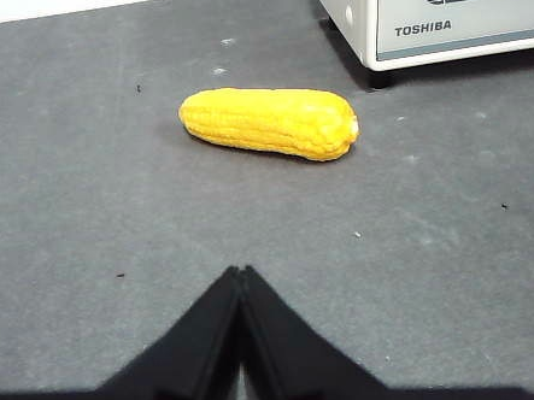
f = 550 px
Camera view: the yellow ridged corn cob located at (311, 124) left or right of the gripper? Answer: Right.
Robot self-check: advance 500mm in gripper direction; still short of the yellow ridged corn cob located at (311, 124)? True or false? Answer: False.
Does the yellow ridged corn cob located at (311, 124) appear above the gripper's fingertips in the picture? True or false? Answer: True.
